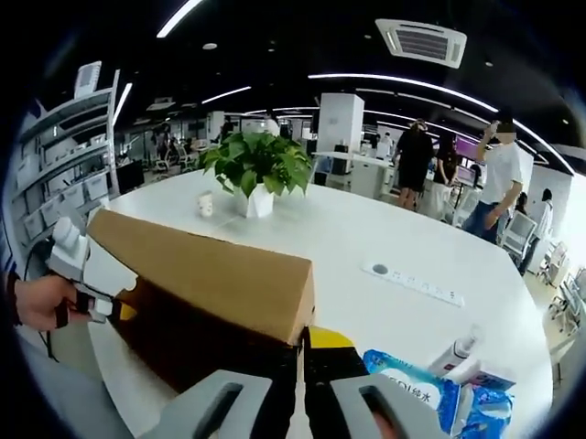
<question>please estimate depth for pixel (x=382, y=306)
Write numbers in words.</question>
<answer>fourteen inches</answer>
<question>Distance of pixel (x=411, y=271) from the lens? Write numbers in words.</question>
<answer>eighteen inches</answer>
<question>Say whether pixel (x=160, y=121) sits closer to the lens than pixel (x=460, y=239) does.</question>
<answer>no</answer>
